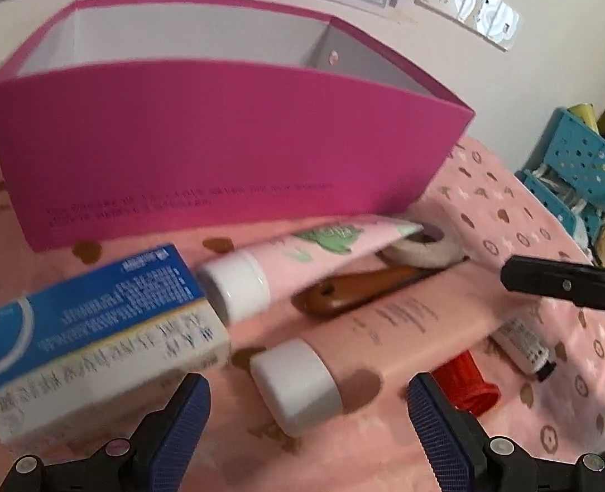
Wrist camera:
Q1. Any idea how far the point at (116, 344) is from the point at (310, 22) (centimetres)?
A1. 38.2 cm

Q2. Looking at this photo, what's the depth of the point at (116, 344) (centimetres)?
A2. 11.4 cm

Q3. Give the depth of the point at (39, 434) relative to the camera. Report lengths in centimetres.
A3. 8.2 cm

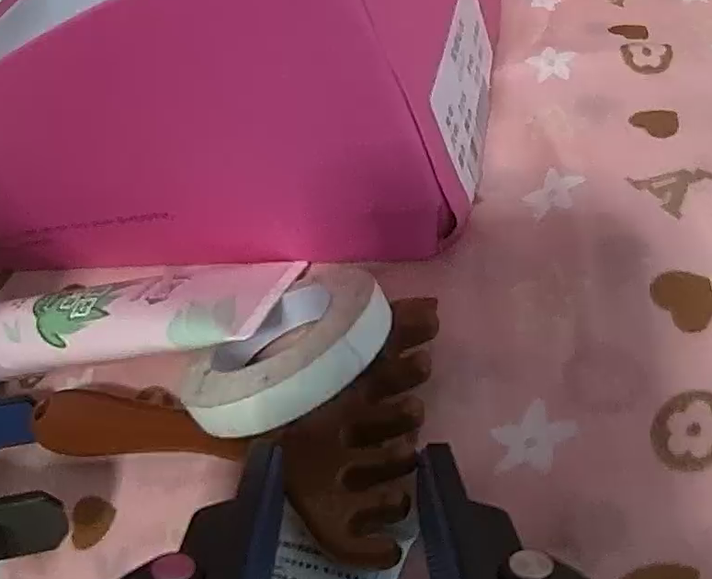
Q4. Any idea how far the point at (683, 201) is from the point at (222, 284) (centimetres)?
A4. 14.1 cm

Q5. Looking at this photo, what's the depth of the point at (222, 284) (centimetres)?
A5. 16.8 cm

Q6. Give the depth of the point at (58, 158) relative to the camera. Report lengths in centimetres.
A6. 16.8 cm

